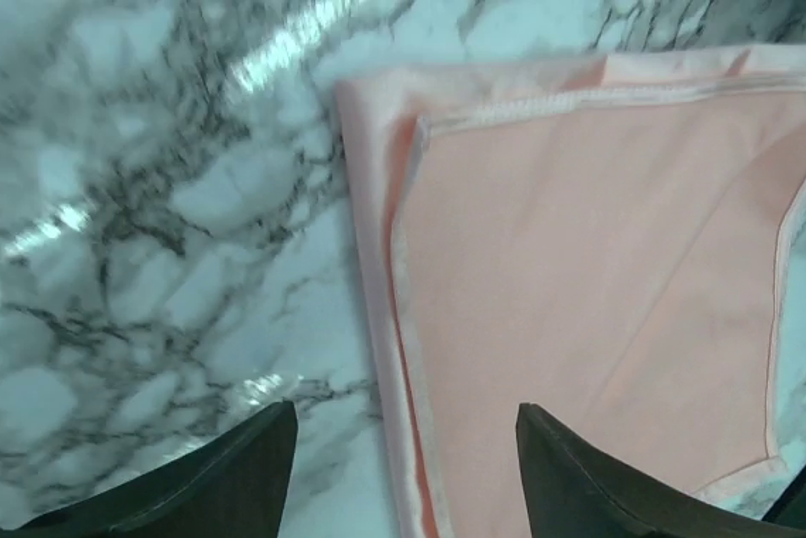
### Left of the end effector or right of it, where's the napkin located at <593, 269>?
right

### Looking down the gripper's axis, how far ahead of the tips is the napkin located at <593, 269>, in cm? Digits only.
10.5

